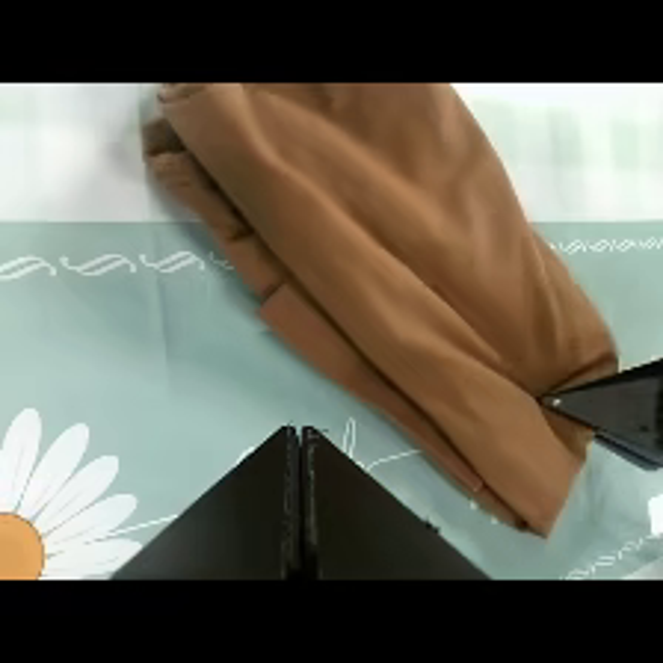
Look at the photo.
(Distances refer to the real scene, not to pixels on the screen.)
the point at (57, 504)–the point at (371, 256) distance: 18.3 cm
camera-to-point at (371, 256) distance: 35.2 cm
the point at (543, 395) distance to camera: 41.8 cm
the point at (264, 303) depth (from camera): 34.1 cm
